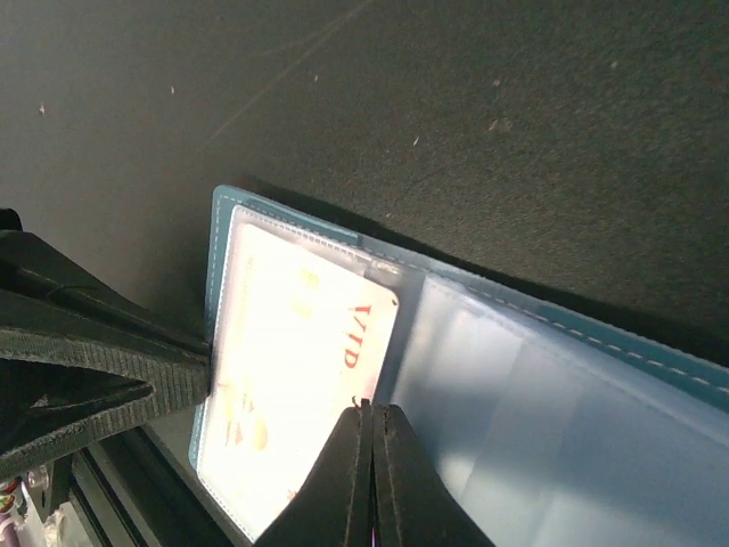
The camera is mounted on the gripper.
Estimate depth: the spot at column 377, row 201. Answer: Its depth is about 107 millimetres.
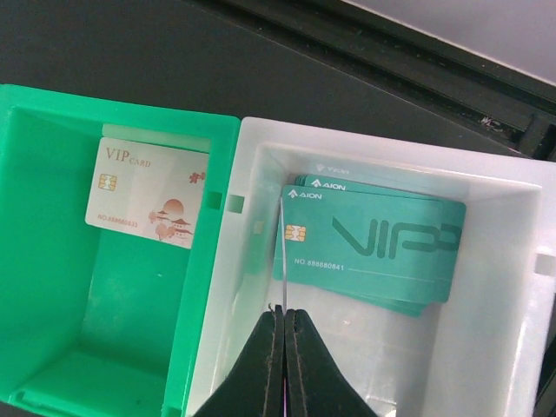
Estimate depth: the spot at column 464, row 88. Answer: Its depth is about 214 millimetres.
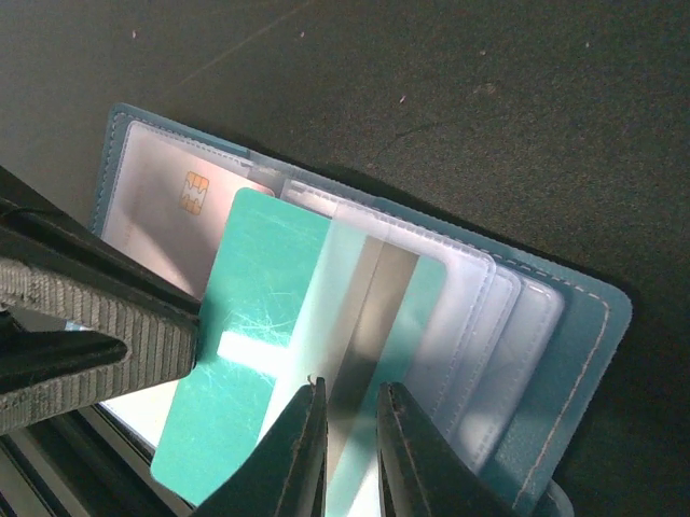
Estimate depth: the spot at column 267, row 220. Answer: Its depth is about 102 millimetres.
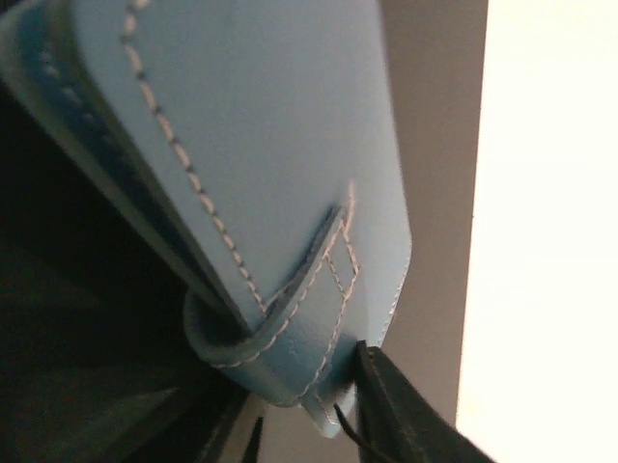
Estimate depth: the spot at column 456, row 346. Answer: Its depth is about 418 millimetres.
